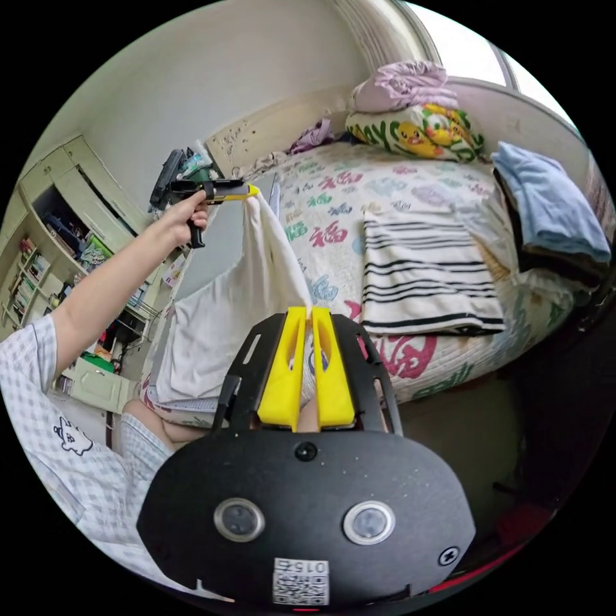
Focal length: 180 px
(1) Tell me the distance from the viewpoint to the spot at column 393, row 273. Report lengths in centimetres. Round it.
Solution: 36 centimetres
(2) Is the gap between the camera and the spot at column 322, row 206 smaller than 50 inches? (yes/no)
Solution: yes
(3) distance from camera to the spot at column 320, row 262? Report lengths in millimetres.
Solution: 458 millimetres
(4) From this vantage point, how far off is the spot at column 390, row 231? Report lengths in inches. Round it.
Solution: 16 inches
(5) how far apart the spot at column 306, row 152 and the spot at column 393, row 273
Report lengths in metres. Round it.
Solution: 1.69 metres
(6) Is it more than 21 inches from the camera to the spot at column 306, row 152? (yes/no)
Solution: yes
